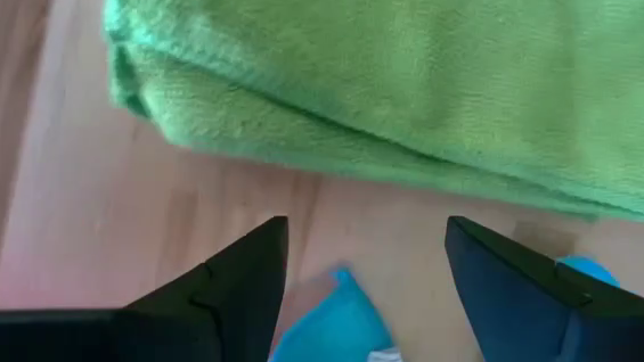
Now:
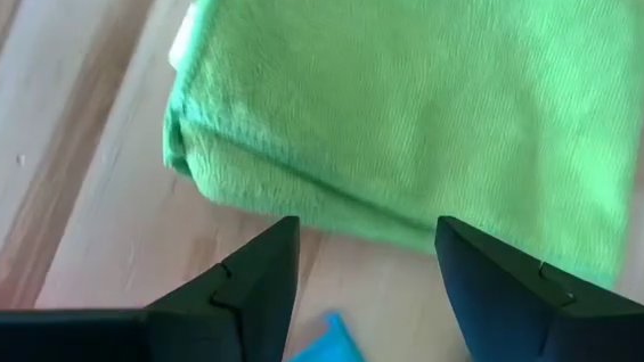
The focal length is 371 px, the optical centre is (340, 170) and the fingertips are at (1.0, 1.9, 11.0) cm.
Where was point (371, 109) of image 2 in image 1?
[370, 21]
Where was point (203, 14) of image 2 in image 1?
out of view
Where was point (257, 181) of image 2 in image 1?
[235, 118]
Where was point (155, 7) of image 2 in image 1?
out of view
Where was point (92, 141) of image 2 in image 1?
[27, 85]
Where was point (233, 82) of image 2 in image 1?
out of view
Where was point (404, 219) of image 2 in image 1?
[419, 153]
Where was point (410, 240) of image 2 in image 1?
[428, 178]
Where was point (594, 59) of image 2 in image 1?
out of view
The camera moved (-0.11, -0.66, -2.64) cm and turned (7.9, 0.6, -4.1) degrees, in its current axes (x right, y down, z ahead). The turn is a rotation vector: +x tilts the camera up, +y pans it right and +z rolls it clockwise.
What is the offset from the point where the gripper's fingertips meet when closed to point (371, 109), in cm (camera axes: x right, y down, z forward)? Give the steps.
Same point in image 1: (370, 21)
Lens distortion: small
Corrected for the turn = (370, 21) rotated by (-7.9, -0.6, 4.1) degrees = (373, 80)
Shift in y = 80 - 109 = -29 px
Pixels from centre = 80 - 170 = -90 px
Depth = (focal length * move down - pixels from centre * move ahead) / shift = (371 * (-0.66) - (-90) * (-2.64)) / (-29) = (-244.86 - 237.6) / (-29) = -482.46 / (-29) = 16.6 cm
Right of the camera = (x - centre x) * depth / focal length = (371 - 340) * 16.6 / 371 = 1.4 cm
Down from the camera = (y - centre y) * depth / focal length = (109 - 170) * 16.6 / 371 = -2.7 cm
From the fingertips = (right, down, depth) - fingertips = (1.4, -2.7, 16.6) - (1.0, 1.9, 11.0) = (0.4, -4.6, 5.6) cm
Would the fingertips close on that exact spot? no
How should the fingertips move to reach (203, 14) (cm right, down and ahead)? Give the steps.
Same point in image 1: out of view, so can't triangulate
Estimated depth ~ 12.8 cm
Right of the camera = (x - centre x) * depth / focal length = (203 - 340) * 12.8 / 371 = -4.7 cm
Down from the camera = (y - centre y) * depth / focal length = (14 - 170) * 12.8 / 371 = -5.4 cm
From the fingertips = (right, down, depth) - fingertips = (-4.7, -5.4, 12.8) - (1.0, 1.9, 11.0) = (-5.7, -7.3, 1.8) cm
Would the fingertips close on that exact spot? no
